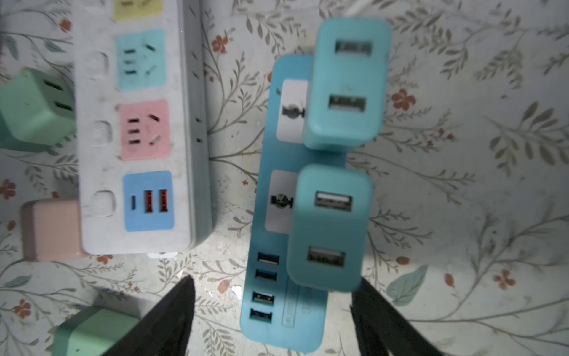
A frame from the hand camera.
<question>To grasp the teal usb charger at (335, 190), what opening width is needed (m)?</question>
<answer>0.025 meters.</answer>
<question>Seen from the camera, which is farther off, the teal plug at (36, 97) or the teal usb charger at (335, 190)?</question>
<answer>The teal plug.</answer>
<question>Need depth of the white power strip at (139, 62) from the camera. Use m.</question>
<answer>0.127 meters.</answer>
